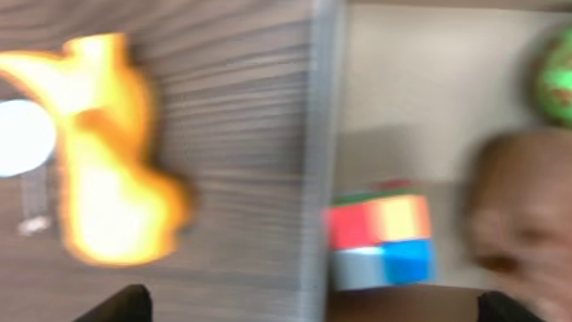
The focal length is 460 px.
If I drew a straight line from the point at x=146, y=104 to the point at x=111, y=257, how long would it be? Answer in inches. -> ~4 in.
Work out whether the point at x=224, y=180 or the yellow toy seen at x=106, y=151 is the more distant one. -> The point at x=224, y=180.
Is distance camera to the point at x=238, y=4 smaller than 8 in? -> No.
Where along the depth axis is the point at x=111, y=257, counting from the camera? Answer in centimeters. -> ~28 cm.
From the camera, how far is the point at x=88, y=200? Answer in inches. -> ~11 in.
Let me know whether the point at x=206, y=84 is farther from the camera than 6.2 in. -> Yes.
